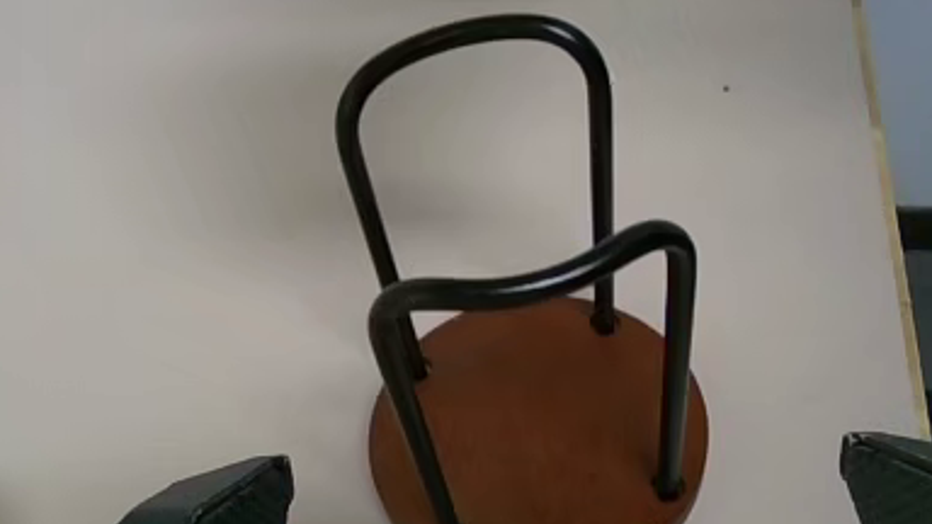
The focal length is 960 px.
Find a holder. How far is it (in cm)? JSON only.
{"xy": [542, 391], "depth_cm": 29.9}
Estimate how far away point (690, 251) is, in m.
0.185
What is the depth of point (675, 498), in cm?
27.3
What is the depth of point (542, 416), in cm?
29.4
